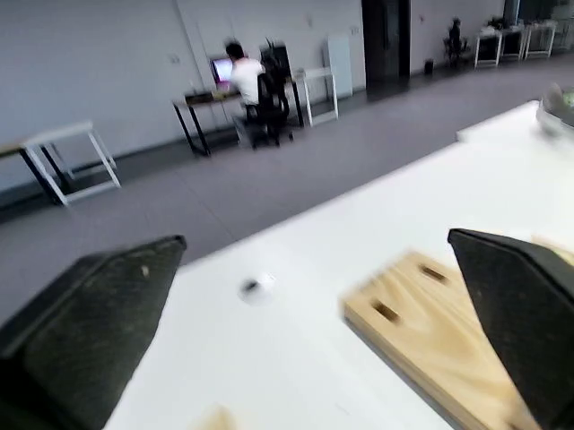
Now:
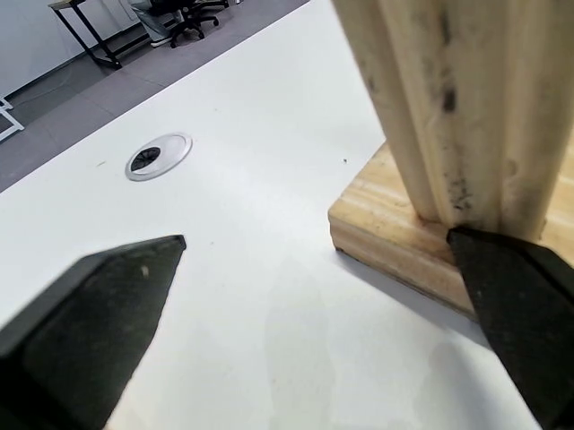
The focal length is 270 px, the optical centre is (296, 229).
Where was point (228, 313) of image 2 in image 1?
[271, 392]
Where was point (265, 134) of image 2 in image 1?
[310, 278]
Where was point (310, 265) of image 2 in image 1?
[320, 376]
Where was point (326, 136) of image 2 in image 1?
[347, 292]
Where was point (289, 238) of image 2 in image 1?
[312, 355]
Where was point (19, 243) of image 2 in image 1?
hidden
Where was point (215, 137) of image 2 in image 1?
[281, 271]
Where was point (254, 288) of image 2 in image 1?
[287, 381]
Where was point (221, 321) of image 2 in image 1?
[268, 395]
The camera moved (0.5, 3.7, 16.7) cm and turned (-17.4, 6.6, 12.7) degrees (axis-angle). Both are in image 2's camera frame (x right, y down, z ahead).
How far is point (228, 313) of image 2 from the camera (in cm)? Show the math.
Match in image 1: (271, 392)
Lens distortion: small
With the camera's turn undone = (271, 392) rotated by (17.4, -6.6, -12.7) degrees = (268, 301)
Parallax in x = 268 - 228 = 40 px
Pixels from centre = 268 - 296 = -28 px
Depth = (focal length · move right - pixels from centre · move ahead) / parallax = (270 · 0.5 - (-28) · 16.7) / 40 = (135 - (-467.6)) / 40 = 602.6 / 40 = 15.1 cm
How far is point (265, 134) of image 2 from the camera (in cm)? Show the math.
Match in image 1: (310, 278)
Lens distortion: small
With the camera's turn undone = (310, 278) rotated by (17.4, -6.6, -12.7) degrees = (280, 195)
Parallax in y = 195 - 134 = 61 px
Pixels from centre = 195 - 229 = -34 px
Depth = (focal length · move down - pixels from centre · move ahead) / parallax = (270 · 3.7 - (-34) · 16.7) / 61 = (999 - (-567.8)) / 61 = 1566.8 / 61 = 25.7 cm
